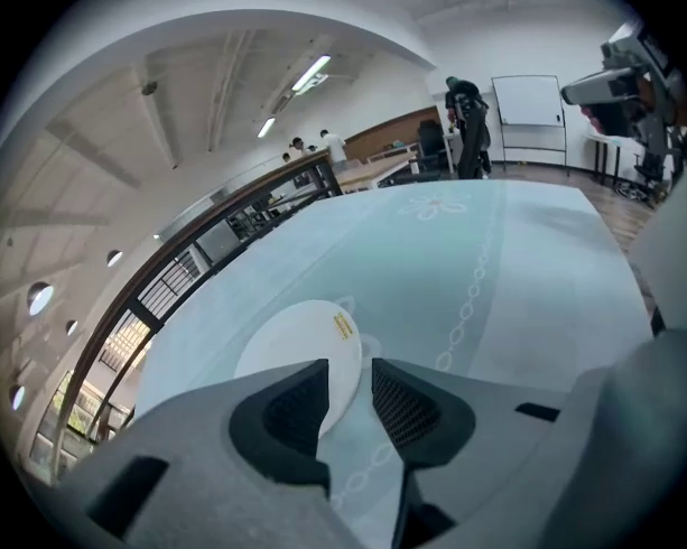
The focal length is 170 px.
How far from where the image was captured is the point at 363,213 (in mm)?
424

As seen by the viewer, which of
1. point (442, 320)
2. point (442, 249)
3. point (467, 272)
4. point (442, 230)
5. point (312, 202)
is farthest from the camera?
point (312, 202)

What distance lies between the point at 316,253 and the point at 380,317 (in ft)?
0.717

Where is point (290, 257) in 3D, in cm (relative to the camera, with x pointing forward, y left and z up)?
(39.2, 12.4, 4.1)

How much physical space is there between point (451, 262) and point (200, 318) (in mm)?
543

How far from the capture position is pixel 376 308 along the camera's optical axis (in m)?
0.181

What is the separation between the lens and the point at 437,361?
115mm

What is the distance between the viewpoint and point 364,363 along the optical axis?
0.138m

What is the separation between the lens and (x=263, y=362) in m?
0.171

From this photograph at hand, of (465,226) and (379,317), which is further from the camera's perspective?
(465,226)

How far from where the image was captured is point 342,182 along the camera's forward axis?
1.200 metres

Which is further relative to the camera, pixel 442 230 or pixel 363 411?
pixel 442 230

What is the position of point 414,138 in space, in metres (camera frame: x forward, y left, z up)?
(3.148, -1.613, 3.186)

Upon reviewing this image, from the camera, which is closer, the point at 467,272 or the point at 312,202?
the point at 467,272

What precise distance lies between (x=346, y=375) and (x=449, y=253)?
18.9cm

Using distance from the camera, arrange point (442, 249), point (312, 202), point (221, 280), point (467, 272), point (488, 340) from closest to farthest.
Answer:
point (488, 340), point (467, 272), point (442, 249), point (221, 280), point (312, 202)

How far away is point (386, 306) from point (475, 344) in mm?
94

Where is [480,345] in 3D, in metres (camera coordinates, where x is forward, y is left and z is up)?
(0.107, -0.109, -0.057)

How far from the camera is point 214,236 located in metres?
5.007

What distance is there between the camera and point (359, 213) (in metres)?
0.439

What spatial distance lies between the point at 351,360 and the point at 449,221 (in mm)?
267

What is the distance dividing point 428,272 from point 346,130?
5477 mm

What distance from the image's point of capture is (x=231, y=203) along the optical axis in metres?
0.678
